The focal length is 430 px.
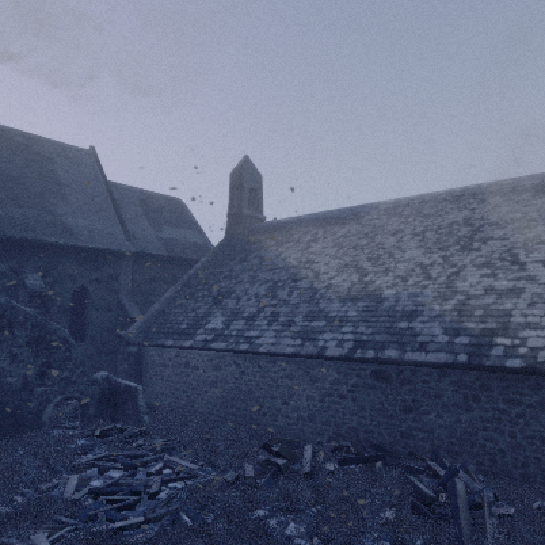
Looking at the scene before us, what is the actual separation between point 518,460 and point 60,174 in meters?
22.6

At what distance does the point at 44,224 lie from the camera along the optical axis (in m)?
19.4

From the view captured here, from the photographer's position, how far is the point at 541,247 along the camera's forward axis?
12.2 m

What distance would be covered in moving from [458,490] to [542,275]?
6.20 metres

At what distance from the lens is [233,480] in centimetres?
965

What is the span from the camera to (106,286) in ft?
68.9

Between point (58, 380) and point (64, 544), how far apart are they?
8.19 metres

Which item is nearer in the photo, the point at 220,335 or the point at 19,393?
the point at 19,393

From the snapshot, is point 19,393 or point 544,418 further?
point 19,393

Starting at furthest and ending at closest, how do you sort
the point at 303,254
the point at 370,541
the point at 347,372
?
the point at 303,254 → the point at 347,372 → the point at 370,541

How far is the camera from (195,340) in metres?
17.0

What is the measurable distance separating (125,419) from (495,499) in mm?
11632

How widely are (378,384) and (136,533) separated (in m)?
6.76

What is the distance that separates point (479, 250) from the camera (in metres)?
13.4

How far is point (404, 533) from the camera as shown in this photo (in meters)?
7.47

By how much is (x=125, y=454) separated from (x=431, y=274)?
34.1 feet

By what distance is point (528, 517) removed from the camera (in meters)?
7.47

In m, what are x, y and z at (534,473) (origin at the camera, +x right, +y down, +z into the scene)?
(5.71, 4.37, 9.18)

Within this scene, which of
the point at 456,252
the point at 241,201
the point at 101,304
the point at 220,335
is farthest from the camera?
the point at 241,201

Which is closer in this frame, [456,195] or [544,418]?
[544,418]

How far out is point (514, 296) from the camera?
1107cm

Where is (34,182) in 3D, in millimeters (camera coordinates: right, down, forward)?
(-11071, -4209, 20806)

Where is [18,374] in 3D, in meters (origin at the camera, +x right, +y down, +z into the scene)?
(-7.80, 3.17, 13.78)
